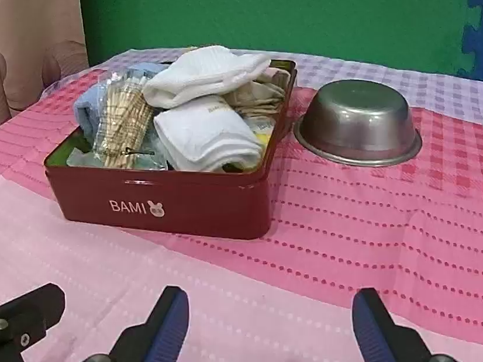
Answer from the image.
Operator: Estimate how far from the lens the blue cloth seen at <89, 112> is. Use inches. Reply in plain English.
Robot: It's about 10.6 inches away.
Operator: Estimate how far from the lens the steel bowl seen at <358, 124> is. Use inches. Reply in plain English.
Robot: It's about 11.8 inches away.
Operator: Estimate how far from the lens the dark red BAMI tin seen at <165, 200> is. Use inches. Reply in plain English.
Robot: It's about 8.8 inches away.
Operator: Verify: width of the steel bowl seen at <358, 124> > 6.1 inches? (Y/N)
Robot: N
